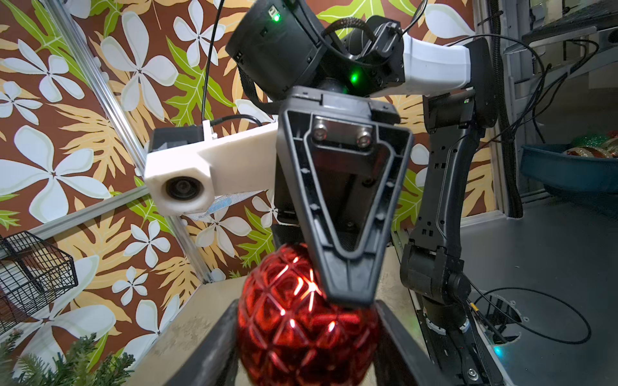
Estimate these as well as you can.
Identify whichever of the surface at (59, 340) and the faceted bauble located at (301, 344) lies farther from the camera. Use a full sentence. Of the surface at (59, 340) and the faceted bauble located at (301, 344), the camera is farther from the surface at (59, 340).
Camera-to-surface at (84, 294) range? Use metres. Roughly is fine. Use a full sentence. The estimated depth of the surface at (84, 294) from the camera is 0.54 metres.
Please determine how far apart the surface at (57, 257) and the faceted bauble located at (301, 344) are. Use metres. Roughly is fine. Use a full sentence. The estimated distance from the faceted bauble located at (301, 344) to the surface at (57, 257) is 0.73 metres.
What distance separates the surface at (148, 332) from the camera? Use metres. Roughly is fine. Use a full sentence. The estimated depth of the surface at (148, 332) from the camera is 0.65 metres.
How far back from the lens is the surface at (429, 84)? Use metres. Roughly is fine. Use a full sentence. The distance from the camera to the surface at (429, 84) is 0.26 metres.
